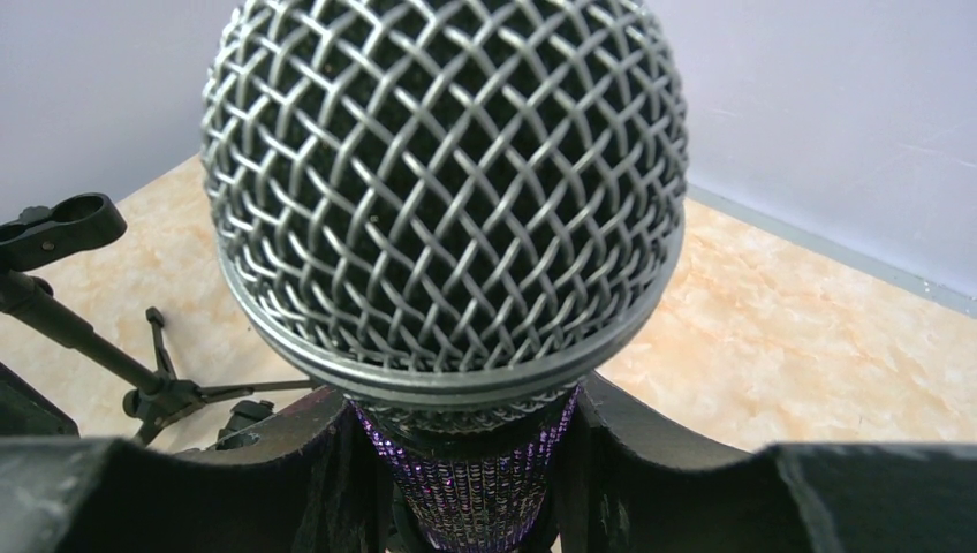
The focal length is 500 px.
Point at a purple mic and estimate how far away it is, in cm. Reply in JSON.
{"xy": [446, 160], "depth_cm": 5.1}
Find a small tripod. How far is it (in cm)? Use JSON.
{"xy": [69, 229], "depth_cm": 26.2}
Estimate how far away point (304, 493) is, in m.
0.063
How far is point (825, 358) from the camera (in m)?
0.352
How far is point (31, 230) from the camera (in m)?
0.256
